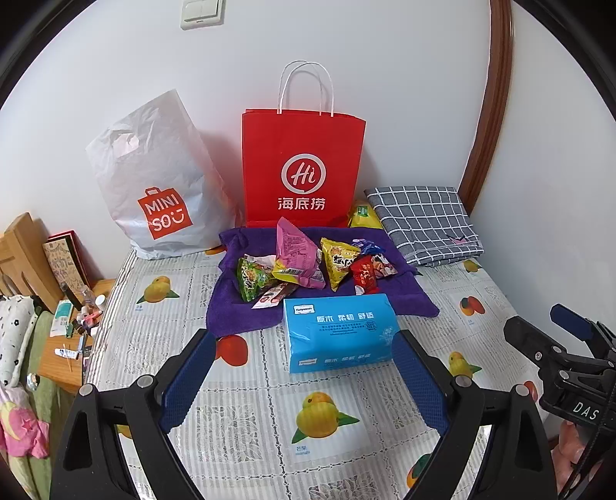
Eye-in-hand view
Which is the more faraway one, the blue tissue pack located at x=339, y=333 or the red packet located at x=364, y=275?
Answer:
the red packet
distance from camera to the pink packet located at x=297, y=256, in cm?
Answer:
approximately 36.2 centimetres
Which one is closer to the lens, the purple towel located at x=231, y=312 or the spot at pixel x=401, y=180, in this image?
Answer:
the purple towel located at x=231, y=312
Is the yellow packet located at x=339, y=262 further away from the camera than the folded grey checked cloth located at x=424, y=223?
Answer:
no
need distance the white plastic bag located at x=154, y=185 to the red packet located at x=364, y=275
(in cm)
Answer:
approximately 39.4 centimetres
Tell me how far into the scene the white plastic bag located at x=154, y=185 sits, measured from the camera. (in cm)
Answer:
approximately 32.6 centimetres
